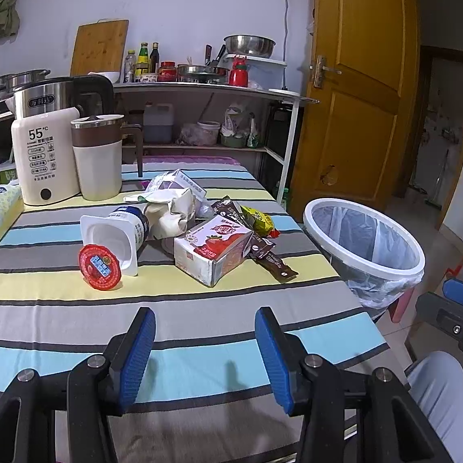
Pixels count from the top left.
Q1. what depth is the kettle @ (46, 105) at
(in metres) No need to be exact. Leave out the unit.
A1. 0.29

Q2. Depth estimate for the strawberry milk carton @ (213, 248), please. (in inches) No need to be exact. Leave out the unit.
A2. 10

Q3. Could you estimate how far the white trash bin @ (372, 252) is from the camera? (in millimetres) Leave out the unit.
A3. 446

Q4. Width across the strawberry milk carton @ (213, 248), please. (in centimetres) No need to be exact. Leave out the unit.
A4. 8

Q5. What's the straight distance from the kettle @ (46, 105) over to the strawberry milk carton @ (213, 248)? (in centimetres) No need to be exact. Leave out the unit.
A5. 35

